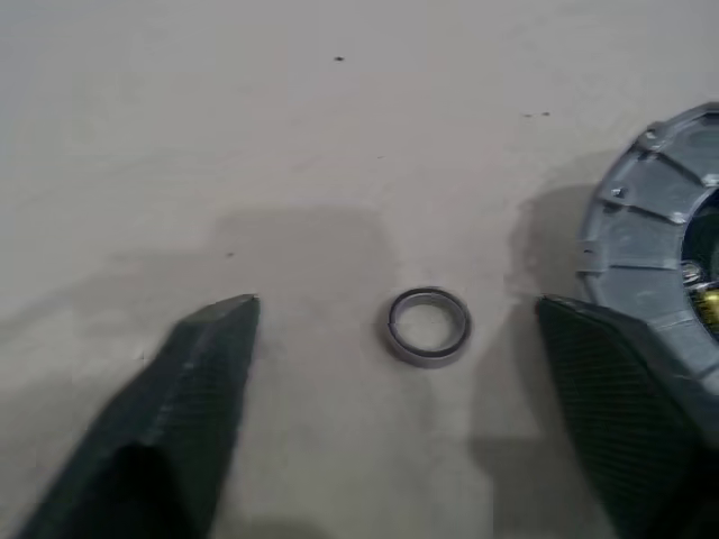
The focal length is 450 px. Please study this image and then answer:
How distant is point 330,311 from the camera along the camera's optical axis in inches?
4.31

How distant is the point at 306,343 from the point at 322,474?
0.096ft

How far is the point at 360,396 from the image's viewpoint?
9.8 centimetres

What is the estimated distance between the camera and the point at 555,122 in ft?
0.474

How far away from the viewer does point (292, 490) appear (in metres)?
0.087

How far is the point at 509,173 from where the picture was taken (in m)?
0.132

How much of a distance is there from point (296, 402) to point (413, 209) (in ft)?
0.203

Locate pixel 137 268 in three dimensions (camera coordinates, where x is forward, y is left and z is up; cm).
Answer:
(11.7, 5.8, 0.1)

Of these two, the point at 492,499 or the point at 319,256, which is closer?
the point at 492,499

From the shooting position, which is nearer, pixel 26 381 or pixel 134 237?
pixel 26 381

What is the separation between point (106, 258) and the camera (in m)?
0.119

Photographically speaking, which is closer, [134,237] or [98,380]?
[98,380]

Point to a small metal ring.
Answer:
[428,326]

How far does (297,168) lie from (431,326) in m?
0.065

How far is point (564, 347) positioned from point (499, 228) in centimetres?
4.5

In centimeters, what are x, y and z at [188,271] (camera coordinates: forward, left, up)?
(11.7, 4.5, 0.0)

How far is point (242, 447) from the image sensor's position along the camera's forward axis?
91 mm

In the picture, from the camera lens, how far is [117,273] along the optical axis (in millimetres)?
116
